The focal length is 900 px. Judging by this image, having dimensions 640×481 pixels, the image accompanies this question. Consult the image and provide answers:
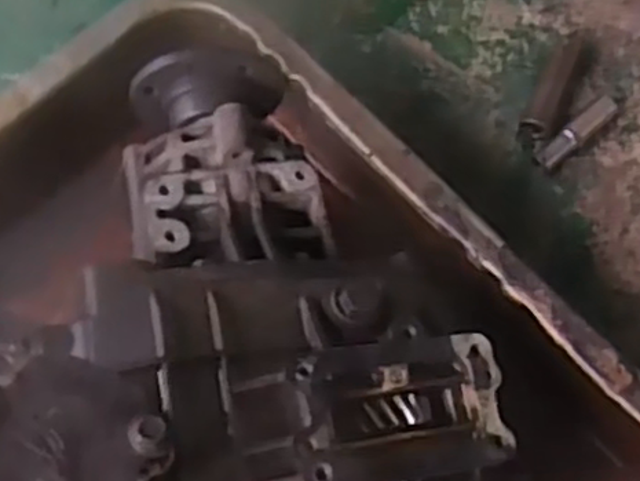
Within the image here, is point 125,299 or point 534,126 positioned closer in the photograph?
point 125,299

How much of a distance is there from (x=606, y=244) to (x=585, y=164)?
0.065 metres

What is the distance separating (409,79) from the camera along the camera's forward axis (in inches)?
28.42

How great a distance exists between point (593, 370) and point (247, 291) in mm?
215

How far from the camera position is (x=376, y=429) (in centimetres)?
49.2

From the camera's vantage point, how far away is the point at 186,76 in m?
0.599

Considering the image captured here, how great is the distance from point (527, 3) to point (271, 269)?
354 millimetres

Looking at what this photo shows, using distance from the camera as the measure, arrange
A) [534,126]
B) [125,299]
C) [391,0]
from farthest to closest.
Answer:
[391,0], [534,126], [125,299]

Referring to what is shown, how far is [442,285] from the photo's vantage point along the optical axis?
1.850ft

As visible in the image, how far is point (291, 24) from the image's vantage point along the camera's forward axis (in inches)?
29.06

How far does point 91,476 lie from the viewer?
1.289 feet

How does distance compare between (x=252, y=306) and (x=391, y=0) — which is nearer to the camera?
(x=252, y=306)

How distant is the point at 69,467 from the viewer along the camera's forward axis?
394 mm

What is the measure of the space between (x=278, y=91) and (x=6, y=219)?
228 millimetres

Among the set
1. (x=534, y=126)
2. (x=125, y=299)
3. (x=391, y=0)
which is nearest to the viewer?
(x=125, y=299)

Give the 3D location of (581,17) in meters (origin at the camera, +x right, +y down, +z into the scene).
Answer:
(0.214, -0.183, 0.718)

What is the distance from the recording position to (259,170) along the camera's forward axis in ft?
1.898

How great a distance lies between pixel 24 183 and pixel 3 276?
0.071m

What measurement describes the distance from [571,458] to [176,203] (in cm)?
29.4

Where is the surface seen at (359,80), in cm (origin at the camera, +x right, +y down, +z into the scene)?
(3.3, -12.7, 72.7)

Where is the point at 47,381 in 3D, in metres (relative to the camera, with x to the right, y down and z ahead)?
(-0.116, 0.061, 0.409)

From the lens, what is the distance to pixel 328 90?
0.606m
